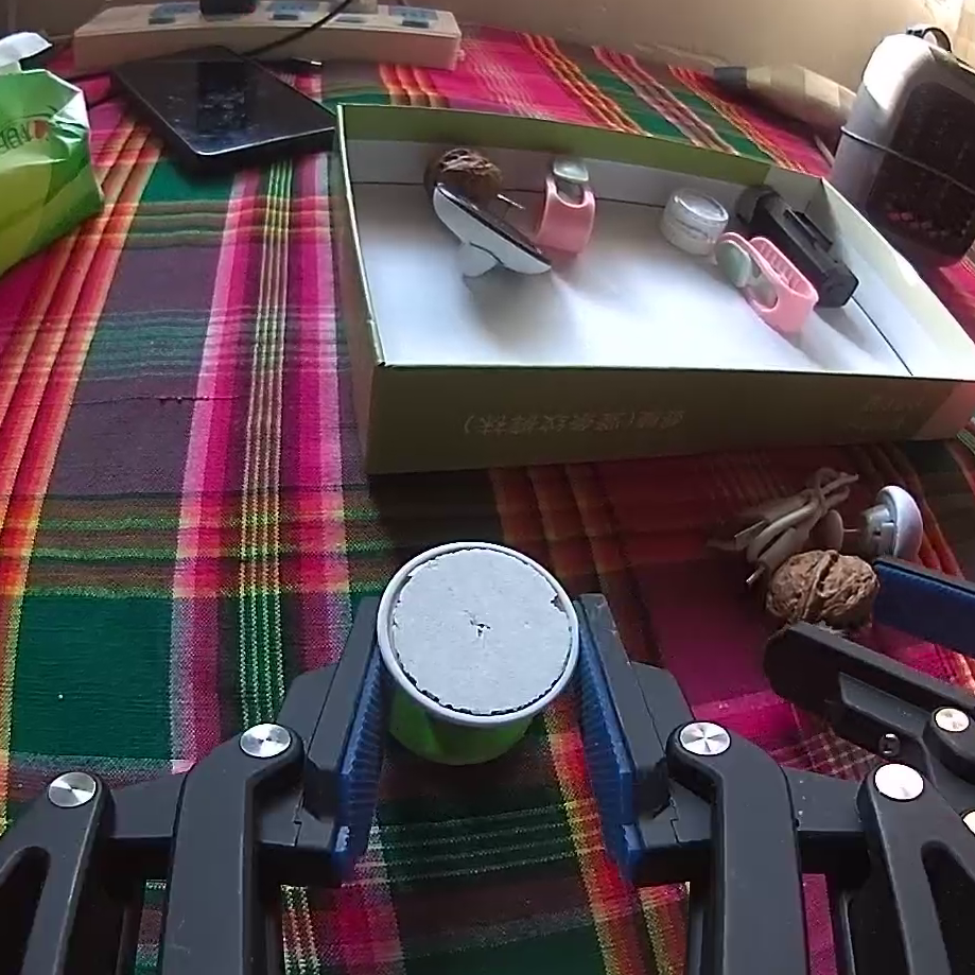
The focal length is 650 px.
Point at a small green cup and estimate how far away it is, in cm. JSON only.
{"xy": [477, 662], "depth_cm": 9.9}
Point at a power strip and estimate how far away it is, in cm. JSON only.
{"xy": [271, 31], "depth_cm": 32.5}
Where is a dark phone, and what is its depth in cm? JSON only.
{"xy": [228, 110], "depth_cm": 25.7}
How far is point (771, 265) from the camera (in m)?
0.248
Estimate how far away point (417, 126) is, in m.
0.228
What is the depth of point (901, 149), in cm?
28.0
